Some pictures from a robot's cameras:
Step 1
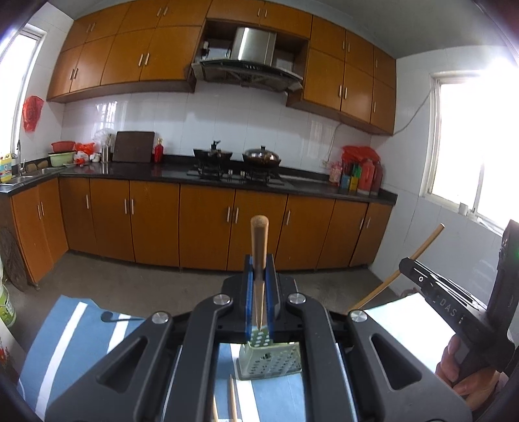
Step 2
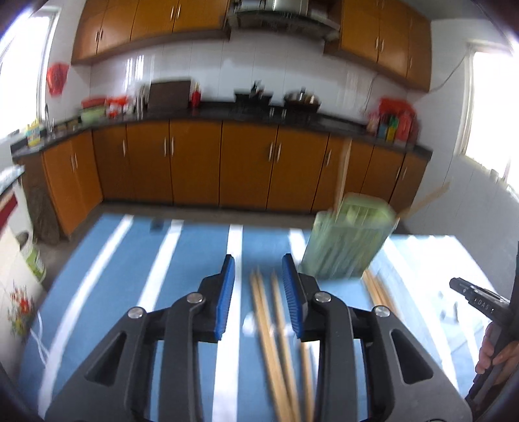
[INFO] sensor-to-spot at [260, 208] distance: 5 feet.
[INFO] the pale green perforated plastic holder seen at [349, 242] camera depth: 1 foot.
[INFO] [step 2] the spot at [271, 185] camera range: 5 feet.
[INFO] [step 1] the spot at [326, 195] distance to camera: 5 feet.
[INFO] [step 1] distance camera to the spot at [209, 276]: 5 feet.
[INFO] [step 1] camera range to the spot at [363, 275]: 6 feet.
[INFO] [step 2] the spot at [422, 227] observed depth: 5 feet.
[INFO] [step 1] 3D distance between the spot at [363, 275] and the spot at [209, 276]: 5 feet.
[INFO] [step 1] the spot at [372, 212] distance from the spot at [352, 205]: 1 foot.
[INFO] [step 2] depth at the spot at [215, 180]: 5 feet.
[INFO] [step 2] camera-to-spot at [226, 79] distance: 5 feet.
